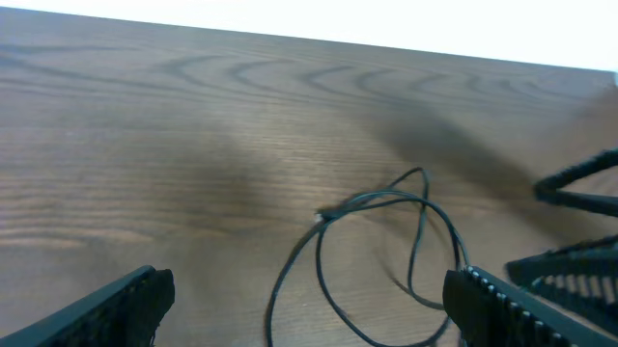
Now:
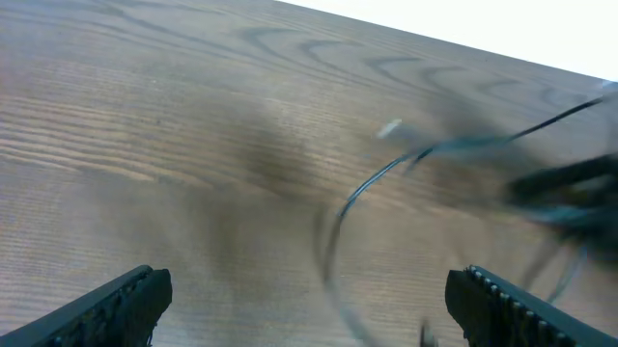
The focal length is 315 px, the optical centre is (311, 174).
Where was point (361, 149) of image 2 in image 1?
[305, 169]
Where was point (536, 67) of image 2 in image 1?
[461, 59]
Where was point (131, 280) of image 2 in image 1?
on the gripper
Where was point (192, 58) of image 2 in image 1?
[111, 101]
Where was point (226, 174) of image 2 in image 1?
[165, 222]
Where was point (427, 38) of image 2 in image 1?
[355, 45]
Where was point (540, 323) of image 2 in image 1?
on the gripper
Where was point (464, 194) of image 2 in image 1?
[413, 194]
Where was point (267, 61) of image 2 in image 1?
[195, 92]
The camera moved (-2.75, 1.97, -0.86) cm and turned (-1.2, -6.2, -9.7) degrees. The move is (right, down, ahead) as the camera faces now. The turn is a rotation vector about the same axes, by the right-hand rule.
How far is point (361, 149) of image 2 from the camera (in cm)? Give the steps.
Same point in image 1: (305, 169)
Lens distortion: small
With the camera's turn undone = (305, 169) rotated by (1.2, 6.2, 9.7) degrees = (341, 164)
Disparity in x = 341 - 361 = -20 px
Pixels from centre = 341 - 311 = 30 px
Depth = (focal length * move right - pixels from centre * move ahead) / disparity = (315 * (-2.75) - 30 * (-0.86)) / (-20) = (-866.25 - (-25.8)) / (-20) = -840.45 / (-20) = 42.0 cm
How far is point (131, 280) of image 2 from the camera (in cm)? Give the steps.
Same point in image 1: it moves with the camera, so can't triangulate
Estimated depth: about 7.9 cm
